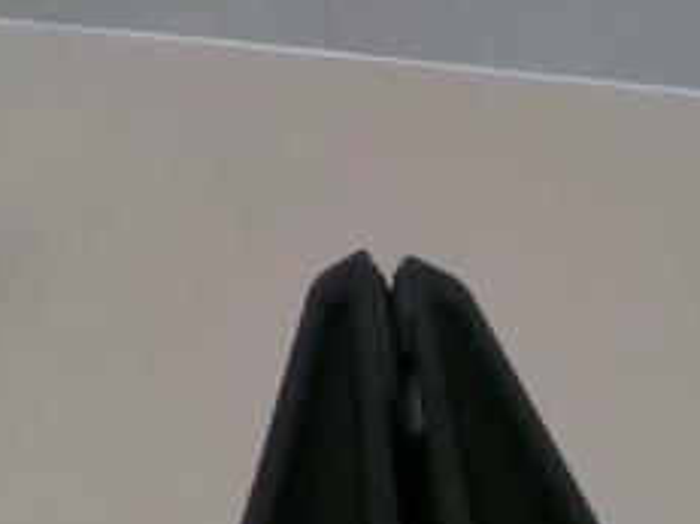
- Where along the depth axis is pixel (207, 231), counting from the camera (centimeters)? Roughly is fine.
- 52 cm
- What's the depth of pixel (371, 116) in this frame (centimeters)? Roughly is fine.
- 61 cm
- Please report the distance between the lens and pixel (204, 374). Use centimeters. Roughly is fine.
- 43 cm
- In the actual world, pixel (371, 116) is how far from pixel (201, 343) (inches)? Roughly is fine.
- 9 in
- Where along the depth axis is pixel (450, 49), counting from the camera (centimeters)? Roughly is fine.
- 74 cm
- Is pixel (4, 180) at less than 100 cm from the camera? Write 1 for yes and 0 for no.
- 1
